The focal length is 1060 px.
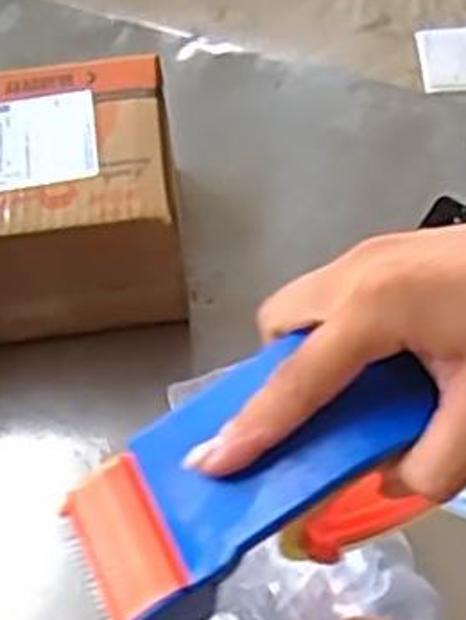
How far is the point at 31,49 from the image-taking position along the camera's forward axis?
3.004 feet

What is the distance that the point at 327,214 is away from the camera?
75.5 centimetres

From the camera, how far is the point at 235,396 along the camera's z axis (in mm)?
401

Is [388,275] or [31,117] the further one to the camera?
[31,117]

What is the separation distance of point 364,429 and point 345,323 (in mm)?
38

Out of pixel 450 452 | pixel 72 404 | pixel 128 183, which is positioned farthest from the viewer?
pixel 72 404

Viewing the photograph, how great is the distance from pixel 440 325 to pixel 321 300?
0.163ft

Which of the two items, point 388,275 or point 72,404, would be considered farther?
point 72,404

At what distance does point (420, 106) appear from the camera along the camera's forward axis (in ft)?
2.718

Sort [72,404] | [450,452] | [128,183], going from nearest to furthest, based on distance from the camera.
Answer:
1. [450,452]
2. [128,183]
3. [72,404]

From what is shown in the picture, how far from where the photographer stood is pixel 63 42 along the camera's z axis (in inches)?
36.00

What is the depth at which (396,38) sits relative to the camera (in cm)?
91.3

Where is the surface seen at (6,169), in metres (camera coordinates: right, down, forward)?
(-0.140, -0.087, 0.649)

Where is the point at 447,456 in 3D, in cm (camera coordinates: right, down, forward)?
(7.1, 4.7, 35.8)

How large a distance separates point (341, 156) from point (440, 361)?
44.8 centimetres

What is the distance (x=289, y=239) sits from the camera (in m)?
0.742

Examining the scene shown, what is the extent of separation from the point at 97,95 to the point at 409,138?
0.830 ft

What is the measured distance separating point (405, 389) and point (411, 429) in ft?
0.044

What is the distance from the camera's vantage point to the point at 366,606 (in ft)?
1.664

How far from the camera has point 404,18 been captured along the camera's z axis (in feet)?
3.035

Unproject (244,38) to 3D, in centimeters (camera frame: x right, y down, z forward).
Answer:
(1.0, -23.8, 90.8)

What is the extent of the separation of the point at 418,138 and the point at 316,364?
0.473 m

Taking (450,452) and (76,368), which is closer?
(450,452)
